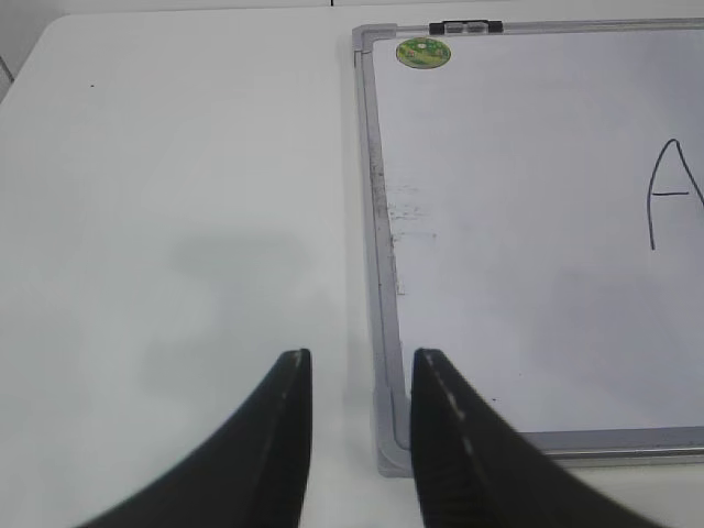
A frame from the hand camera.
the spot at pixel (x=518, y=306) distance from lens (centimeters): 36.7
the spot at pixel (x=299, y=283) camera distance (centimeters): 38.7
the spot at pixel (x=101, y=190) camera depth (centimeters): 44.6
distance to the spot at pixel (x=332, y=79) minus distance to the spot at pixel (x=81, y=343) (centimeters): 18.1
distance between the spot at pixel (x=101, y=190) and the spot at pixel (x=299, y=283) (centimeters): 19.1
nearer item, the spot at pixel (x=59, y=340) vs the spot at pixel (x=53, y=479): spot at pixel (x=53, y=479)
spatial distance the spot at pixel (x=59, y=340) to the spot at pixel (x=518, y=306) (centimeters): 30.6
